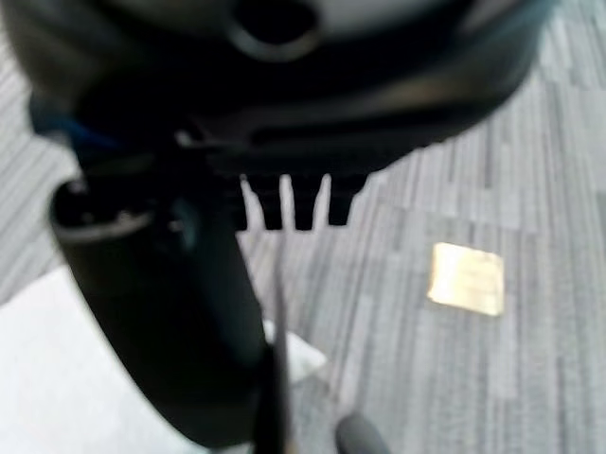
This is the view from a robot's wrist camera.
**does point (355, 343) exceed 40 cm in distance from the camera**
yes

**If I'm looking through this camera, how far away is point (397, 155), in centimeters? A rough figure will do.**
7 cm

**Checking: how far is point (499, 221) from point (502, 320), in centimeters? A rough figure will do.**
20 cm

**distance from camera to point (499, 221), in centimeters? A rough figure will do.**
59 cm

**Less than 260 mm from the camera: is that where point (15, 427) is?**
no

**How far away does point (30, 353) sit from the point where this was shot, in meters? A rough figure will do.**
0.51 m

